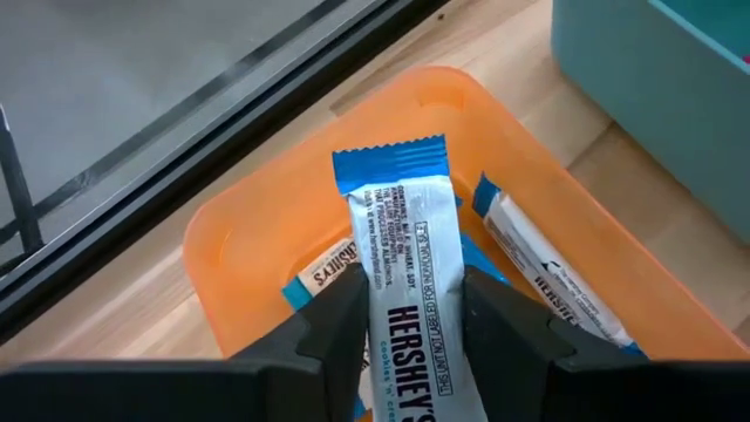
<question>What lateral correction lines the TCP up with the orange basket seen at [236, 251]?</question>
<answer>Left 7.1 centimetres.</answer>
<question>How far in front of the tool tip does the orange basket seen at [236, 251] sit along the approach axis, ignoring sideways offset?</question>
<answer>5.1 centimetres.</answer>
